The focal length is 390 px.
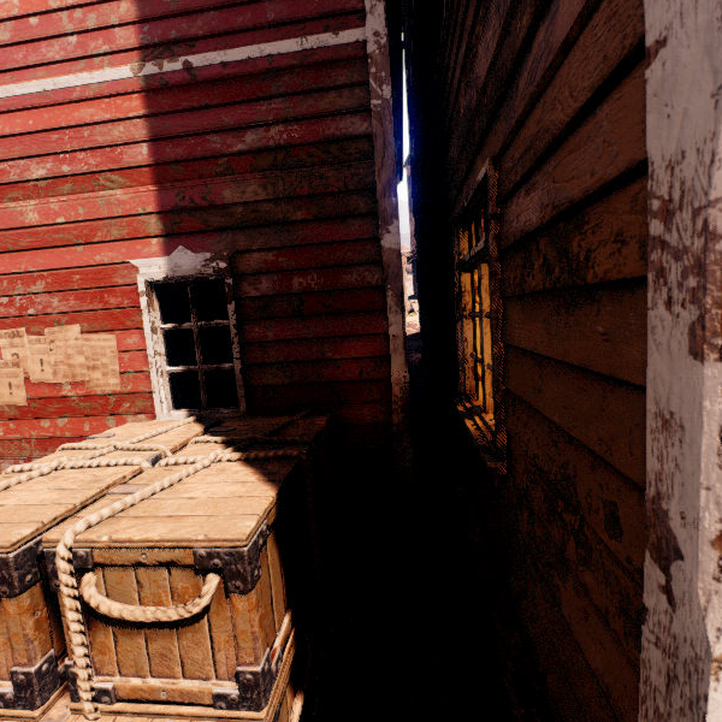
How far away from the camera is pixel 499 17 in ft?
5.12

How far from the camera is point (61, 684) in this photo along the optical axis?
1.96m

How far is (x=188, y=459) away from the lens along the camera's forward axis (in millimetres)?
2536

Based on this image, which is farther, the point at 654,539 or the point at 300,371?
the point at 300,371

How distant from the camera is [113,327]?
12.6 feet

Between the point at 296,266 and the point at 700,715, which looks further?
the point at 296,266

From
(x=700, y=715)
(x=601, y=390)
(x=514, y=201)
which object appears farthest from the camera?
(x=514, y=201)

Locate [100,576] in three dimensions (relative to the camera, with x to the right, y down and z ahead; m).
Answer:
(-1.21, 1.00, 1.80)

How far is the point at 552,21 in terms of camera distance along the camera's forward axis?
1090mm

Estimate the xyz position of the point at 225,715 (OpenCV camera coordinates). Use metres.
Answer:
(-0.61, 1.60, 1.76)

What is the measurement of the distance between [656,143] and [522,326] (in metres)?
0.93

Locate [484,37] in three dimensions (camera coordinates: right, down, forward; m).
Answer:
(0.59, -1.55, 1.84)

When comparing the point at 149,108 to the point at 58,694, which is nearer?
the point at 58,694

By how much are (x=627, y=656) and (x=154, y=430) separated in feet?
11.6

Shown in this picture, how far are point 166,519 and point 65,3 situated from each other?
4665mm

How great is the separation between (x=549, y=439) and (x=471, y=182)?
1.80 m

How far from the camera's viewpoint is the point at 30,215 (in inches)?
149

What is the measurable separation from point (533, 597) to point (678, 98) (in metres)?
1.74

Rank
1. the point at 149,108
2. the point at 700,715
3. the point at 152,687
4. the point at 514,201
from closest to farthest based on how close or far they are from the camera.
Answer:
1. the point at 700,715
2. the point at 514,201
3. the point at 152,687
4. the point at 149,108

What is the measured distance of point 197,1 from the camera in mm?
3351

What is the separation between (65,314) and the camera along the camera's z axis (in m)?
3.89

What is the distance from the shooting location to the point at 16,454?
4.14 metres

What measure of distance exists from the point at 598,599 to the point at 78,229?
4748 mm
